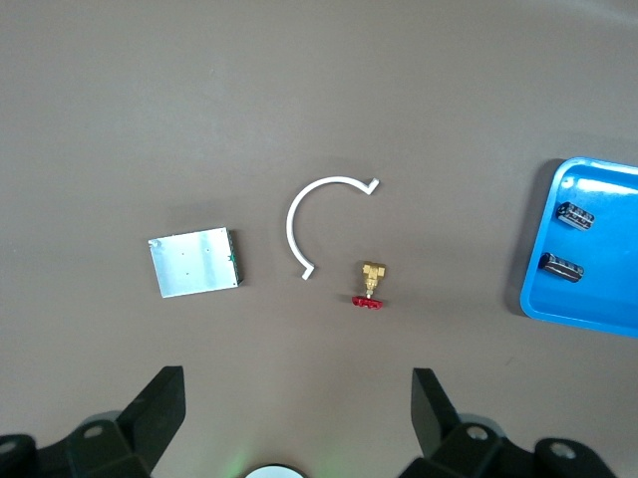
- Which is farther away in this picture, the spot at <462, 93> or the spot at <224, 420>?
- The spot at <224, 420>.
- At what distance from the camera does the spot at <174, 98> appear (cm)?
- 61.4 centimeters.
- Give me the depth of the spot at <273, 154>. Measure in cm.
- 62.4 centimeters.
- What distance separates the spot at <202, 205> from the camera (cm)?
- 64.1 centimeters.
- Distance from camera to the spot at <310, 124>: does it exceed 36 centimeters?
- Yes.
